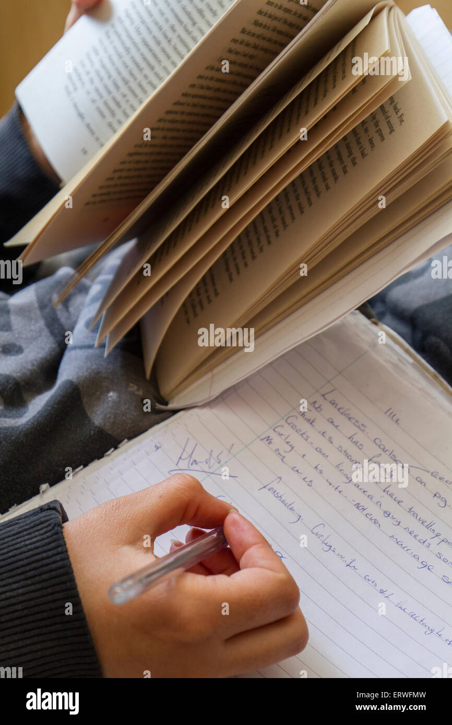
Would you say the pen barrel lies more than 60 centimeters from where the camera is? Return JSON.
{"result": false}
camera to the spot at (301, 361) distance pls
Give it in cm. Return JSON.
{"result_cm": 48.3}
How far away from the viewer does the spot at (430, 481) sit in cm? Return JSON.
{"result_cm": 42.8}
